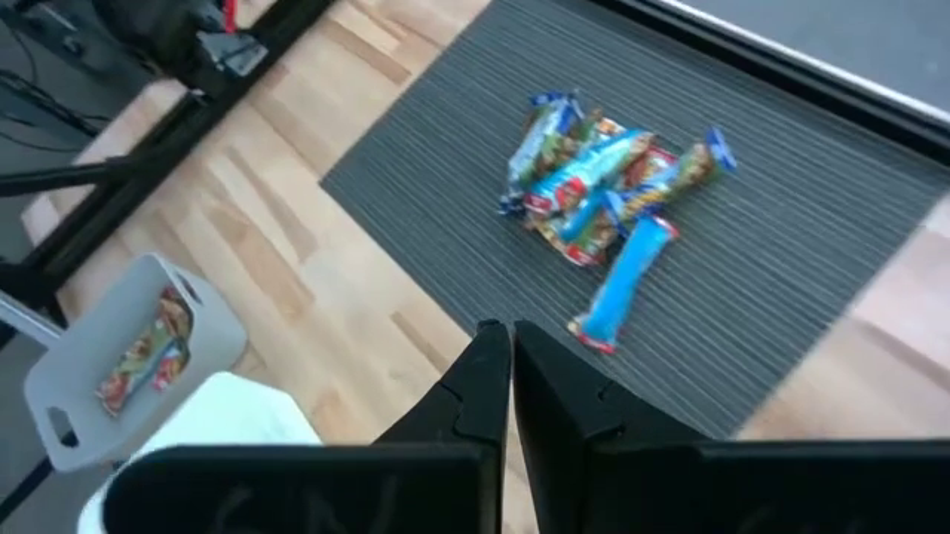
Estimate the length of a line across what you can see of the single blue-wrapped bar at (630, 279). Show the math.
True size ≈ 12.4 cm
Edges: (587, 344), (669, 222)
Size in the image = √((669 - 587)² + (344 - 222)²) = 147 px
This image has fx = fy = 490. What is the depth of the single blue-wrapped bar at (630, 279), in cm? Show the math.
Depth = focal length × true size / size in the image = 490 × 12.4 / 147 = 41.3 cm
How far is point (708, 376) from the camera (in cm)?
37.9
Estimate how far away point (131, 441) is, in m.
0.466
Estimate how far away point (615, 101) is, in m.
0.485
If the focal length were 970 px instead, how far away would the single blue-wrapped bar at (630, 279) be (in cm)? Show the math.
Depth = focal length × true size / size in the image = 970 × 12.4 / 147 = 81.8 cm
